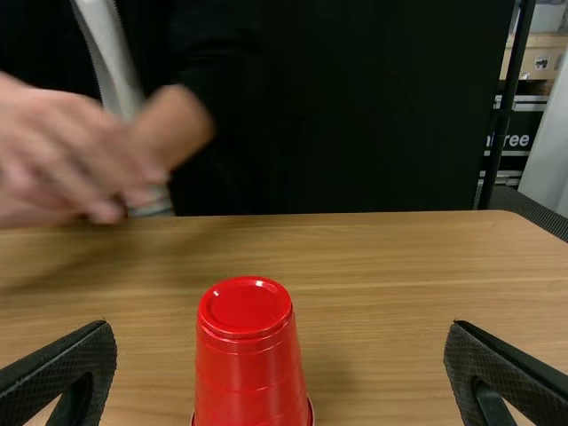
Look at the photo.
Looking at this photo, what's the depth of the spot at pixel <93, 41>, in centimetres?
53.1 centimetres from the camera.
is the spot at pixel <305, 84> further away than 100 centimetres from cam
No
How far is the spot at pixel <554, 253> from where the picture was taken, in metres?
Estimated at 0.502 metres.
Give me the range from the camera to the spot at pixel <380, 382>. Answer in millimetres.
Estimated at 303 millimetres.
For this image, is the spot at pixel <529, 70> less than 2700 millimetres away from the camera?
Yes
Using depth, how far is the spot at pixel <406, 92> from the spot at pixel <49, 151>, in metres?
Best guess: 0.708 metres.
